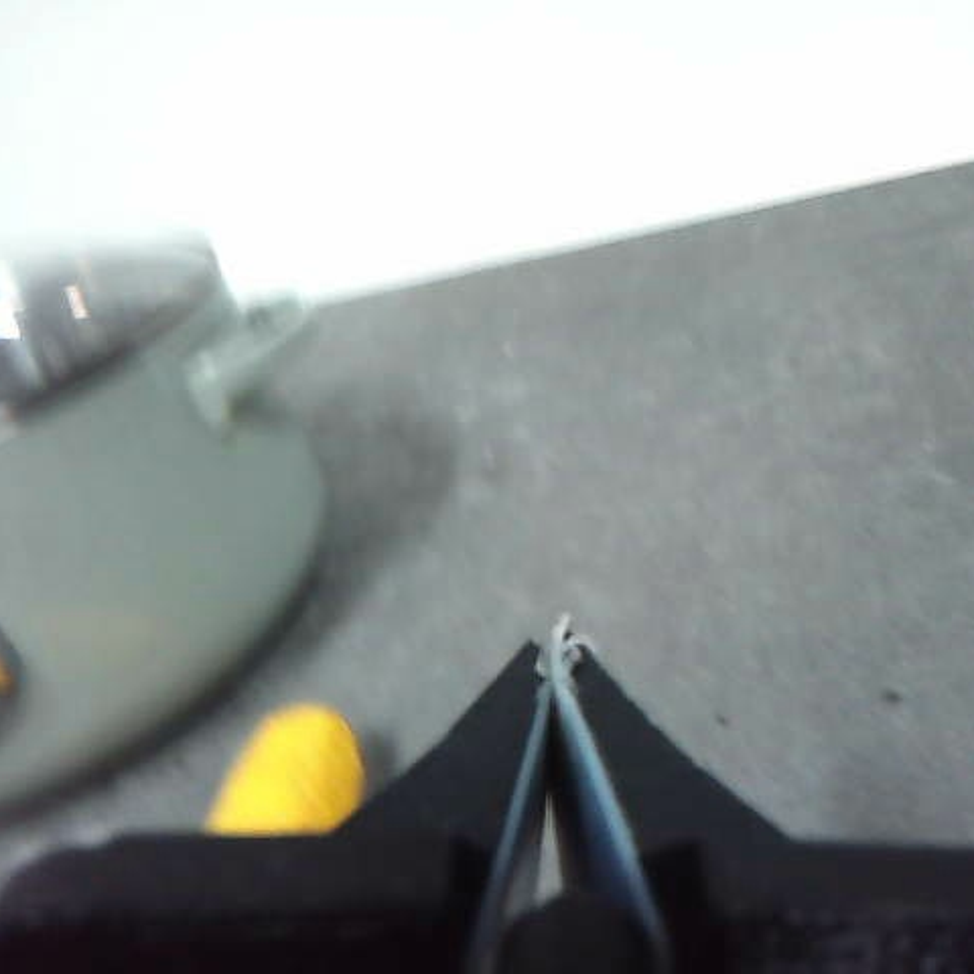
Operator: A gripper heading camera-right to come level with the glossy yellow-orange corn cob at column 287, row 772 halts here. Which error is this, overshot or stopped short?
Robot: overshot
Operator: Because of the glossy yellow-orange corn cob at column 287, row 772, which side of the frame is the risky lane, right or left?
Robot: left
